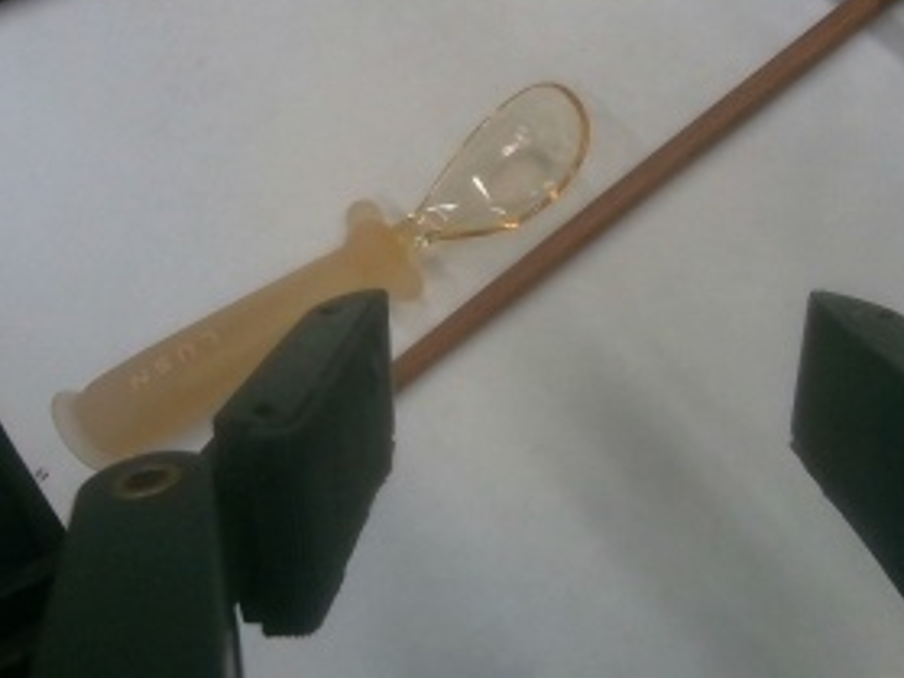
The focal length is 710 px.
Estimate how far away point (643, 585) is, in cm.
14.6
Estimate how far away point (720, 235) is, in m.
0.163
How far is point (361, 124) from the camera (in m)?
0.175
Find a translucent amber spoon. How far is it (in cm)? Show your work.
Location: (157, 394)
Edges: (76, 451), (585, 117)
Apparent size = √((585 − 76)² + (451 − 117)²) = 609 px
Actual size ≈ 13.4 cm
Distance from the camera = focal length × actual size / apparent size = 710 × 13.4 / 609 = 15.6 cm
